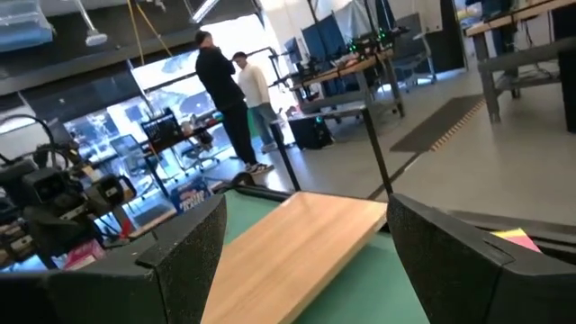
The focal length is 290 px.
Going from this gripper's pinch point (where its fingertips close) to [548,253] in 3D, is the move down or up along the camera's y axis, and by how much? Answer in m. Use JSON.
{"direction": "down", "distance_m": 0.063}

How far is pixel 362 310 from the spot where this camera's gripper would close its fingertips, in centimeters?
22.0

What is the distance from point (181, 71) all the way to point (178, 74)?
0.055m

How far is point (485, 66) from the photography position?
2231mm

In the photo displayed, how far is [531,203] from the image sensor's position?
55.93 inches

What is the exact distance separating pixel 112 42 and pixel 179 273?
14.938ft

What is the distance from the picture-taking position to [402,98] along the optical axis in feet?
13.079

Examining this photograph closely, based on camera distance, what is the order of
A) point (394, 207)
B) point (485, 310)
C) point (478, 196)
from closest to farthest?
point (485, 310), point (394, 207), point (478, 196)

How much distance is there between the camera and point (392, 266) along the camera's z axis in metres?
0.314

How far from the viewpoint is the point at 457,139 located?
7.637ft

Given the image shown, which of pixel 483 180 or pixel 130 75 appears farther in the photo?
pixel 130 75

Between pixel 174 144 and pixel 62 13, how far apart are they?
205.6 centimetres

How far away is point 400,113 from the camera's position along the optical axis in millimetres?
3404

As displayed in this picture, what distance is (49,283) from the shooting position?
0.035m

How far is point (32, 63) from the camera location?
3.394 metres

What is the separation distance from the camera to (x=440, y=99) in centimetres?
337.7

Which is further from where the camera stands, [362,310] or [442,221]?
[362,310]

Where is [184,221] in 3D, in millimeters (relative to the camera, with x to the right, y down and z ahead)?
(-29, 16, 81)

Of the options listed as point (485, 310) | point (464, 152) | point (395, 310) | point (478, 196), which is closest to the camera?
point (485, 310)

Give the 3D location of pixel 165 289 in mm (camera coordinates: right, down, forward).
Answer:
(-26, 27, 62)

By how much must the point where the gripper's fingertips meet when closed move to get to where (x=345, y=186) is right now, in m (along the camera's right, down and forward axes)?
(0.420, 0.160, 2.090)

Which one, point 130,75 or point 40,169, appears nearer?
point 40,169

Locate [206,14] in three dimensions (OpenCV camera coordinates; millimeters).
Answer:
(-1156, -2106, 4124)

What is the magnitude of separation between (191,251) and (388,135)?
3.089m

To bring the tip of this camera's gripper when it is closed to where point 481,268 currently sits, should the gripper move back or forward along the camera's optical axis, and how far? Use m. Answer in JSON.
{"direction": "back", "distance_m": 0.046}

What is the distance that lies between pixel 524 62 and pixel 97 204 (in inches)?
103.71

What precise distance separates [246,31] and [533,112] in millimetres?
3647
